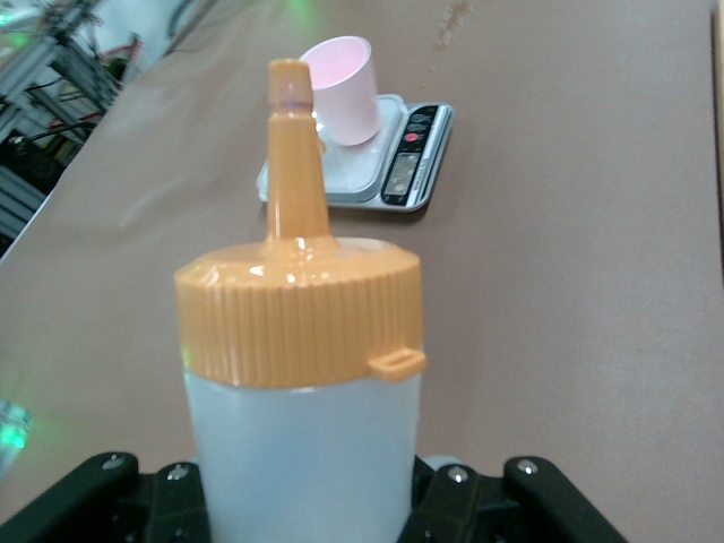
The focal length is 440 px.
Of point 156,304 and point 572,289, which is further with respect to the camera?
point 156,304

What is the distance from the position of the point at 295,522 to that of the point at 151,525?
3.0 centimetres

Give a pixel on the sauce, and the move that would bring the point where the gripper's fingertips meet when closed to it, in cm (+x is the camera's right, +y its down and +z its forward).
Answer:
(301, 385), offset (-0.1, -4.0, -8.5)

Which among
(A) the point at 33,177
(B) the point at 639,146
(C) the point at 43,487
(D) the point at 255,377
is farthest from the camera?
(A) the point at 33,177

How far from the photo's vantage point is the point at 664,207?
360 millimetres

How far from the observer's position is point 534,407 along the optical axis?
1.042 feet

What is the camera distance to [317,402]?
0.081 m

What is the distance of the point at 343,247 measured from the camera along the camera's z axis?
92mm

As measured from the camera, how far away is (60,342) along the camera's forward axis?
20.53 inches

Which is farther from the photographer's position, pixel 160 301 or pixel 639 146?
pixel 160 301

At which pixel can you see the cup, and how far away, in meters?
(339, 87), 0.392 meters

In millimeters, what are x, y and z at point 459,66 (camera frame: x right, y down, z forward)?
(116, -254, 533)

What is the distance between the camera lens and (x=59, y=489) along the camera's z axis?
9.3 centimetres

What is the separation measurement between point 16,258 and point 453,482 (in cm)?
76.4

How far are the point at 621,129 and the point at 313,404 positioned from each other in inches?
17.60

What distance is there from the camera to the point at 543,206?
0.399m

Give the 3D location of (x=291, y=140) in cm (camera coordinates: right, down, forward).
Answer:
(-1.6, -2.8, 9.3)

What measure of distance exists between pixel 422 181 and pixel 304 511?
38.0 centimetres

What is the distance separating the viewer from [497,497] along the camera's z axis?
0.340 ft
